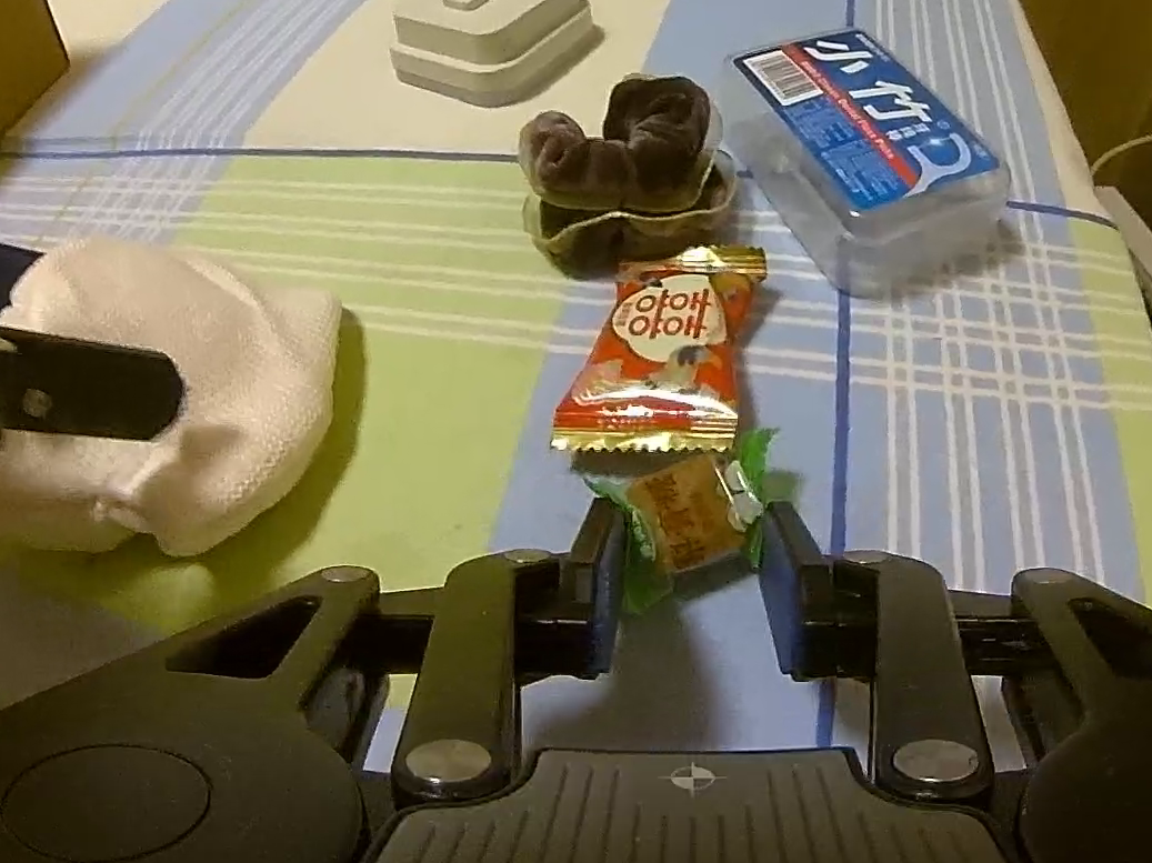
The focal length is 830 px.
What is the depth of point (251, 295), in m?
0.190
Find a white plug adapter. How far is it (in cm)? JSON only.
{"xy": [494, 32], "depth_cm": 27.1}
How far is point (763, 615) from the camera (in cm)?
16.5
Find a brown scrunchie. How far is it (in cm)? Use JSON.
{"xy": [628, 166], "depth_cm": 22.0}
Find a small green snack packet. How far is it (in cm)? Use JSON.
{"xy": [694, 527], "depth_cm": 14.4}
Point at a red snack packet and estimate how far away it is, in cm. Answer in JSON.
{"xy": [672, 354], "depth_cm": 19.1}
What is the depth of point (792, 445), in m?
0.194
